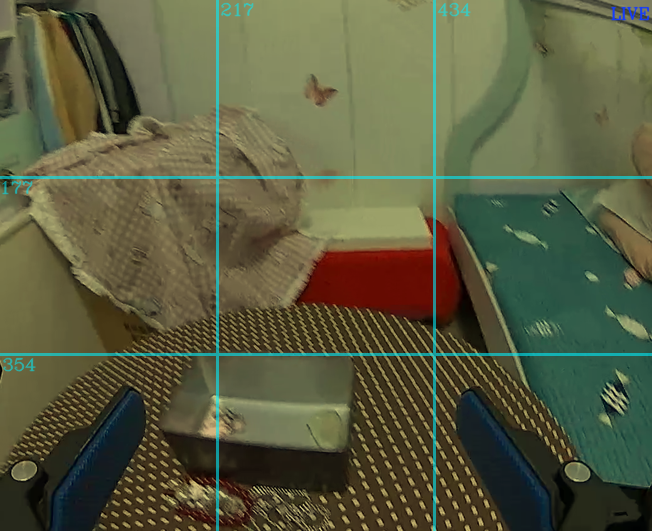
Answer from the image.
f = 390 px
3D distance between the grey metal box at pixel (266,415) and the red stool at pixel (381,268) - 1040 millimeters
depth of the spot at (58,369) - 940 millimeters
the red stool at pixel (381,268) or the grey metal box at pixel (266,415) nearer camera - The grey metal box
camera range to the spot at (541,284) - 961 millimeters
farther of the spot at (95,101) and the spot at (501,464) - The spot at (95,101)
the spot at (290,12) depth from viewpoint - 1237 millimeters
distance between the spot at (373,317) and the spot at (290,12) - 1290 millimeters
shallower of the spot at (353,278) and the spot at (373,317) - The spot at (373,317)
